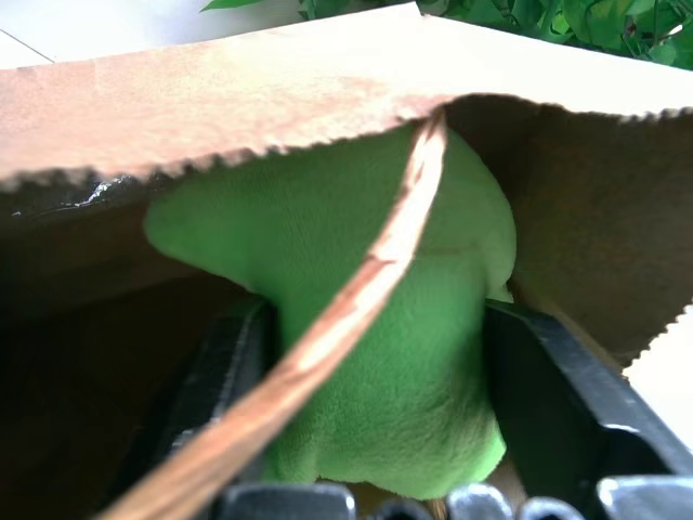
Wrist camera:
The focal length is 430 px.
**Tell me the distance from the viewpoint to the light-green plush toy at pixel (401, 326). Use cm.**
It's 7.9 centimetres away.

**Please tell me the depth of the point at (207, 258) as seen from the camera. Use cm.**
9.8 centimetres.

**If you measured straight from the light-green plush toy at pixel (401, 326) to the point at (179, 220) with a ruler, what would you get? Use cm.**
About 5.5 centimetres apart.

